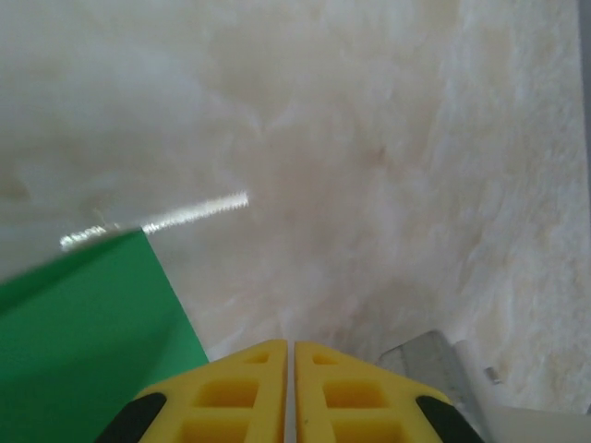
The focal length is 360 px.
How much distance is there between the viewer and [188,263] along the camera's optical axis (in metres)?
0.12

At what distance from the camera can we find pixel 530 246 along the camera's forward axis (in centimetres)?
31.6

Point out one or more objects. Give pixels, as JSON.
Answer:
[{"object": "paper", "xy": [83, 332]}]

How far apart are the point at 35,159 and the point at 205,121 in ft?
0.17

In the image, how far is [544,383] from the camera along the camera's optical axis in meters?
0.34

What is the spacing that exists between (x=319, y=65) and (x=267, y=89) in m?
0.03

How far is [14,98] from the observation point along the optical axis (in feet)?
0.31

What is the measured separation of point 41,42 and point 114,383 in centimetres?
9.6

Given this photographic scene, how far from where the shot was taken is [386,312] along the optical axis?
0.625 ft

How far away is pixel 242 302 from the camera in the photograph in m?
0.14

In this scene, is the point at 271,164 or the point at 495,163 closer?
the point at 271,164

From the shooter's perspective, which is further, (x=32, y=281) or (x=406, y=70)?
(x=406, y=70)

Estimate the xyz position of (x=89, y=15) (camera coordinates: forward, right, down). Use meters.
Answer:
(0.103, -0.058, -0.060)

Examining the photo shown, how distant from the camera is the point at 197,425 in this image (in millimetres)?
57

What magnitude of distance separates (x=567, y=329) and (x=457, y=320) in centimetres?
24.4

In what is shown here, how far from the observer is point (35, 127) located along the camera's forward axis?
0.315 feet

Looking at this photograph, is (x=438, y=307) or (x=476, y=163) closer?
(x=438, y=307)

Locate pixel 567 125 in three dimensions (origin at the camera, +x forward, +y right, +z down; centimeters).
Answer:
(37.8, 29.2, -10.4)
